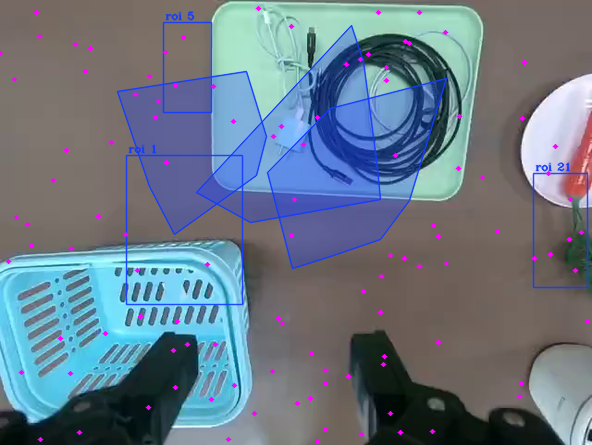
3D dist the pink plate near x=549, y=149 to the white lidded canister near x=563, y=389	13.6 in
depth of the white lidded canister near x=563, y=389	20.1 in
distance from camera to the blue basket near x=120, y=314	24.7 in
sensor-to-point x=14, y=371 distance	18.3 in
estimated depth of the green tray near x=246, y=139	21.5 in
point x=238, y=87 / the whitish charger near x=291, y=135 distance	4.1 in
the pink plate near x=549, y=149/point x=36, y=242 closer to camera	the pink plate near x=549, y=149
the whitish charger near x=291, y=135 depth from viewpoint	21.2 in
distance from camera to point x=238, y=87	20.8 in
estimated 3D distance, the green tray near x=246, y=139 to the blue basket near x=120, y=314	15.0 in
